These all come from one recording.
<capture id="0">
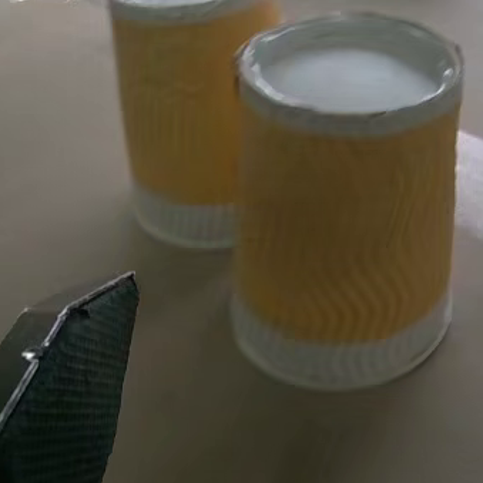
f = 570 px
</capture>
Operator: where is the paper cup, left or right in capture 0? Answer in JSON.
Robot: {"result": "right"}
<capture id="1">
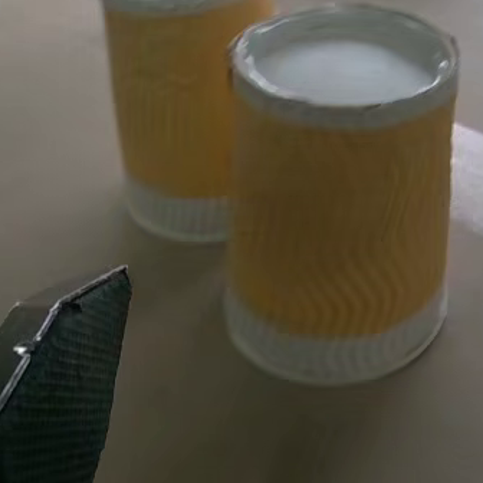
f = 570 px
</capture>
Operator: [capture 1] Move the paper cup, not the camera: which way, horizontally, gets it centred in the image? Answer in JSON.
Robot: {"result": "left"}
